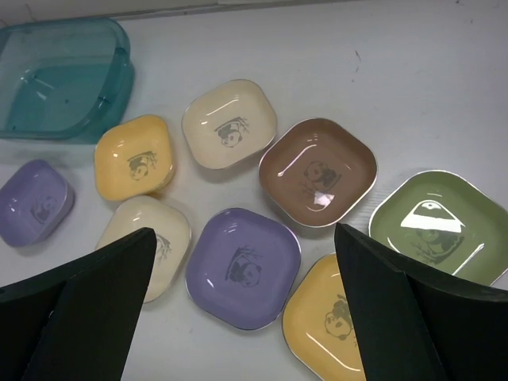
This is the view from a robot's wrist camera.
Is the brown plate at (318, 171) positioned on the right of my jaws? Yes or no?
Answer:
Yes
Is the yellow plate at (135, 164) sitting left or right of the brown plate at (318, 171) in the photo?
Answer:
Left
Imagine someone sliding the yellow plate at (135, 164) over to the light green plate at (436, 220). Right or left, in the image?
Answer:
Right
which way does the purple plate at (244, 262) need to move to get to the light green plate at (436, 220)? left or right?
Answer:
Right
Is the purple plate at (244, 262) down or up from the yellow plate at (135, 164) as it appears in the image?
Answer:
Down
